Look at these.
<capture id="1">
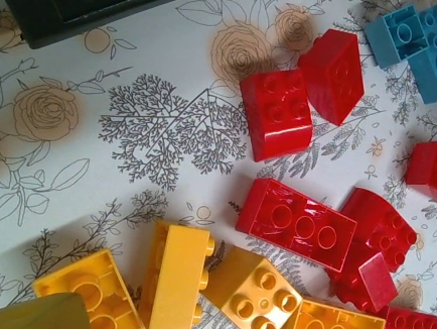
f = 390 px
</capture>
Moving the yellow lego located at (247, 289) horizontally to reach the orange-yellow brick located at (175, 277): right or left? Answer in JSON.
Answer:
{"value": "left"}
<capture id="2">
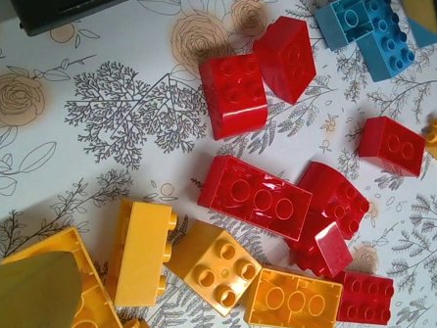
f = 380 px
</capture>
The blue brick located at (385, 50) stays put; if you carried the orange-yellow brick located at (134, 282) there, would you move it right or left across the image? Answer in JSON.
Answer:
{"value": "right"}
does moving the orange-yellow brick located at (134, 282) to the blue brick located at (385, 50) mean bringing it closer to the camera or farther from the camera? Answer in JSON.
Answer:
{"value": "farther"}
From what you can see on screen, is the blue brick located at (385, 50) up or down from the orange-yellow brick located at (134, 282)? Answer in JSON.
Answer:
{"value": "up"}
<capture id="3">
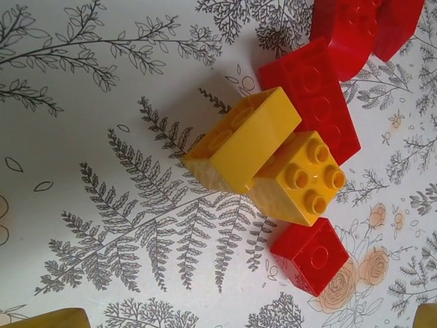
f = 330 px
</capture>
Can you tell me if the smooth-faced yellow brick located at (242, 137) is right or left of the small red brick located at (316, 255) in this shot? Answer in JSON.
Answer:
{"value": "left"}
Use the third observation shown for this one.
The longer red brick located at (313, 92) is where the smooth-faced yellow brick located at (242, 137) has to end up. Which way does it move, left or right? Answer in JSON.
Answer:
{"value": "right"}
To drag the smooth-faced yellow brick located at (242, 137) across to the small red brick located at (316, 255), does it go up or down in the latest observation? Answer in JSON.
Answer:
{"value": "down"}
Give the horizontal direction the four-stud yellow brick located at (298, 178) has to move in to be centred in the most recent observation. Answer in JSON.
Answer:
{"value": "left"}
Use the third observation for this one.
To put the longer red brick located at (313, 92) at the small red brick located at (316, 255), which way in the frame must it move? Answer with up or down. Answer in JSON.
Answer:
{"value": "down"}
